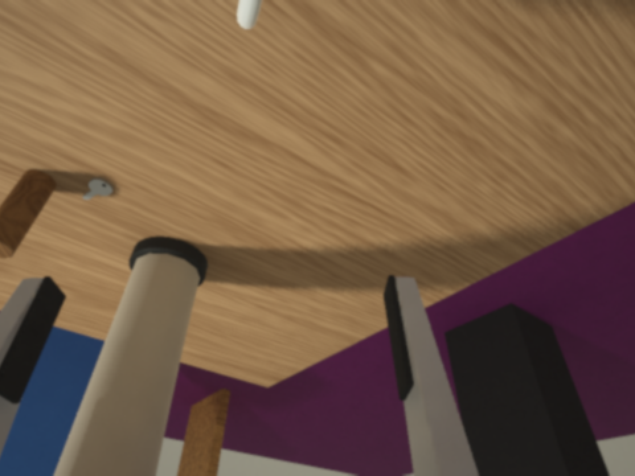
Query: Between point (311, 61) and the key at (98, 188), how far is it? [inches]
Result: 9.8 in
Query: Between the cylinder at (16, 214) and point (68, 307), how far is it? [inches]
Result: 11.4 in
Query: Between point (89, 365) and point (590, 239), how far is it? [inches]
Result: 75.4 in
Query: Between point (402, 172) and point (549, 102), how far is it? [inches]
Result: 5.0 in
